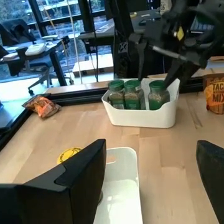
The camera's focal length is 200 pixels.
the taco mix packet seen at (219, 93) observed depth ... 48.4 cm.
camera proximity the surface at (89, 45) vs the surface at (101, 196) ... The surface at (101, 196).
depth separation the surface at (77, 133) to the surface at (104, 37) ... 39.7 cm.
